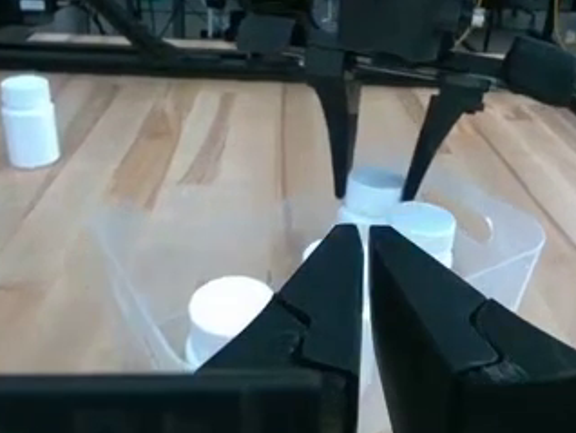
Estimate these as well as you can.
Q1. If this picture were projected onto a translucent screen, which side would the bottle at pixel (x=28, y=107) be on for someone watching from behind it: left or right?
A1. Right.

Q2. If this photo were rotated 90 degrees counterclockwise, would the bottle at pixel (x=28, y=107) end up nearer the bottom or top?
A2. Bottom.

